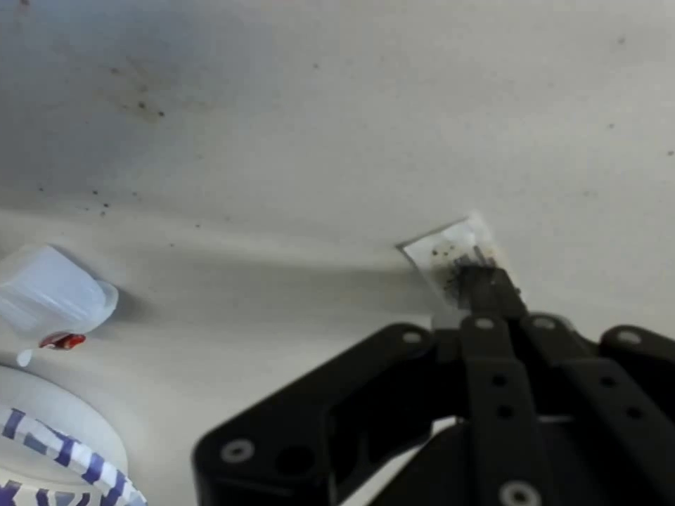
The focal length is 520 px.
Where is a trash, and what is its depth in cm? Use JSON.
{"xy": [36, 289], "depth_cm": 16.8}
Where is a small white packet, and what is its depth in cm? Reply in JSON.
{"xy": [458, 247], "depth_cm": 16.5}
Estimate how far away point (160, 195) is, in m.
0.16
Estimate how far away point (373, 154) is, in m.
0.15
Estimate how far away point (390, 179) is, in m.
0.15
